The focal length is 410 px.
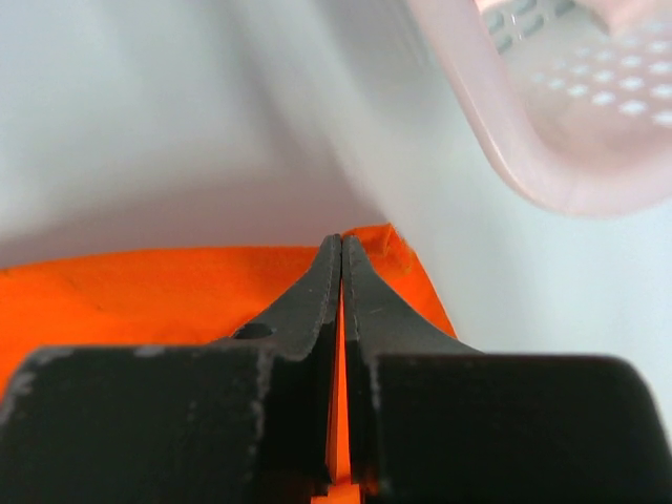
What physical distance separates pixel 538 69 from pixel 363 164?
92 millimetres

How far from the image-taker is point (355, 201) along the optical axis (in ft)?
0.757

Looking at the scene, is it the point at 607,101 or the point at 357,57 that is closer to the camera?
the point at 607,101

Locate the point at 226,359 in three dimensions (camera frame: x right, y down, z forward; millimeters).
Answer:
(-12, 11, 41)

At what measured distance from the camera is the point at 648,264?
253mm

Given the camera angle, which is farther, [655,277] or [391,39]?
[655,277]

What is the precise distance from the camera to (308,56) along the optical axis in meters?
0.217

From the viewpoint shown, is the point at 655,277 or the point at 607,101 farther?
the point at 655,277

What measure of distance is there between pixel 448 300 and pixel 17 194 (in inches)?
9.53

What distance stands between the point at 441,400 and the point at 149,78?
0.765 feet

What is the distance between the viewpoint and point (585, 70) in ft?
0.595

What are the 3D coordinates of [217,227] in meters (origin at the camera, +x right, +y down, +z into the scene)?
(-0.070, -0.009, 0.225)

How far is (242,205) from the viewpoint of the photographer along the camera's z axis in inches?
8.87

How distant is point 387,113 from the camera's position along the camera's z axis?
22.5cm

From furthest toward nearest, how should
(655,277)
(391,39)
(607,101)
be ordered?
(655,277), (391,39), (607,101)

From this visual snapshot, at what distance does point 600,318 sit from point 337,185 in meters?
0.178

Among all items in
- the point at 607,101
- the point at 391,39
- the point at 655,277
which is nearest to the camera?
the point at 607,101

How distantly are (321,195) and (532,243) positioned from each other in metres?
0.125

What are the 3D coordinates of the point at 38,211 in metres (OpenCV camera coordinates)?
(-0.165, -0.017, 0.221)

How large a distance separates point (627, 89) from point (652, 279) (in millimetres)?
136

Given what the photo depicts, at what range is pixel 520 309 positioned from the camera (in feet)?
0.823

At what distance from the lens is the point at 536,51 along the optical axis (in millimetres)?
185

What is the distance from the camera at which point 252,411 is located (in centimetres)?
4.1
